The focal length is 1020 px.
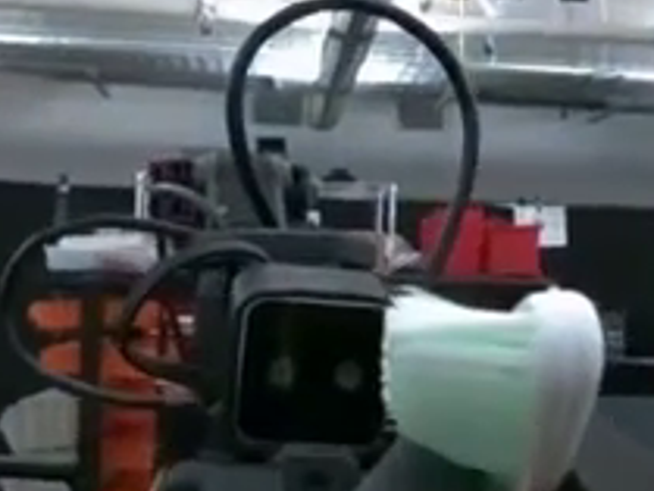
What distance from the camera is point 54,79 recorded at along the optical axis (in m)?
5.19

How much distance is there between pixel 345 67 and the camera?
4.88m

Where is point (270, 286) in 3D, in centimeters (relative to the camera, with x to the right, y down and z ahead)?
(-1.5, 1.1, 27.5)

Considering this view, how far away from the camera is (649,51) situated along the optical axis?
4.98 m

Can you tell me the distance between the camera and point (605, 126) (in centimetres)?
520.6

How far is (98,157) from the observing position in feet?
16.84

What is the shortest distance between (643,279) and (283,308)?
506.1 centimetres

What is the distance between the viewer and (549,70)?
499.8 cm

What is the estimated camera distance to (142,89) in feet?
17.00

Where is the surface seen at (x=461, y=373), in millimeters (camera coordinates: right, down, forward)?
(12, 11, 89)

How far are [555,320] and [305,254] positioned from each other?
239 mm

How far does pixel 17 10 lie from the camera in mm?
4944

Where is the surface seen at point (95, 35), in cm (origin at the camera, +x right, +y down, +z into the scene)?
(-111.0, -101.5, 500.8)

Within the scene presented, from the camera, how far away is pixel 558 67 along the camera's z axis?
16.416 ft
